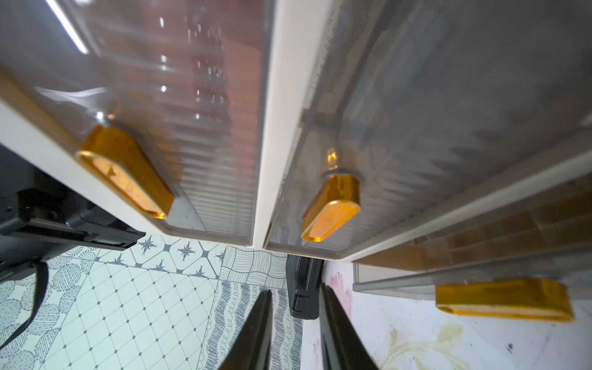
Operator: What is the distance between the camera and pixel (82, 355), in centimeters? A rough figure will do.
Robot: Roughly 49 cm from the viewpoint.
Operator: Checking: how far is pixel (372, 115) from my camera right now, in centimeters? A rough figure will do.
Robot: 6 cm from the camera.
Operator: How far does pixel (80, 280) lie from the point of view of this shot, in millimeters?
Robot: Its depth is about 541 mm.
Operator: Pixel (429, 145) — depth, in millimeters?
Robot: It's about 65 mm away.
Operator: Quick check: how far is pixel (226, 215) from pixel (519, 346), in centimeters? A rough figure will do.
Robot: It's about 19 cm.
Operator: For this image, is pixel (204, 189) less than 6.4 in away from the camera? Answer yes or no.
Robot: yes
